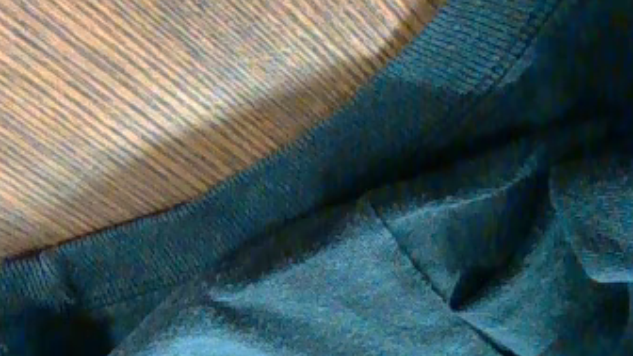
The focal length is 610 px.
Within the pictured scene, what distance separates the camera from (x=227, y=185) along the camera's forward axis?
133 millimetres

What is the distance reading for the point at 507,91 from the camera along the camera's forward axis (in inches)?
4.96

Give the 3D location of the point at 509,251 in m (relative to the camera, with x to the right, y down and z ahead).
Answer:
(0.041, 0.016, 0.138)

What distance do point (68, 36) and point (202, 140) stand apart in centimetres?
3.3

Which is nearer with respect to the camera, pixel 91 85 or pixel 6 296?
pixel 91 85

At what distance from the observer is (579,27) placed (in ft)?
0.397

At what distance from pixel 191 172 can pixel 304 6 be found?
4.2 centimetres

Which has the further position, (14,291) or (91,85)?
(14,291)

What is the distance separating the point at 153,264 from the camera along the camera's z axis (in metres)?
0.139

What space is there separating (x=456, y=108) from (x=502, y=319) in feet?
0.172

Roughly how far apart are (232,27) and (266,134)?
2.4 cm

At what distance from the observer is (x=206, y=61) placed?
117 mm

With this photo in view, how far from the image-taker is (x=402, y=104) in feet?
0.413

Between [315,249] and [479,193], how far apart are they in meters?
0.035

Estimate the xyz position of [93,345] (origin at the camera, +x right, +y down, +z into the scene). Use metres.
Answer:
(-0.056, 0.042, 0.148)

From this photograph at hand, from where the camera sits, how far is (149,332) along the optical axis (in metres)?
0.137

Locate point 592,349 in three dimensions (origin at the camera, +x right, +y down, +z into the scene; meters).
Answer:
(0.064, 0.040, 0.151)

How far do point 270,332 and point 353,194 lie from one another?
0.038m

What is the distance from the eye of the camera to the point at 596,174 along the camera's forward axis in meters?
0.113

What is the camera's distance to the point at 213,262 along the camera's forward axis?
13.9 centimetres
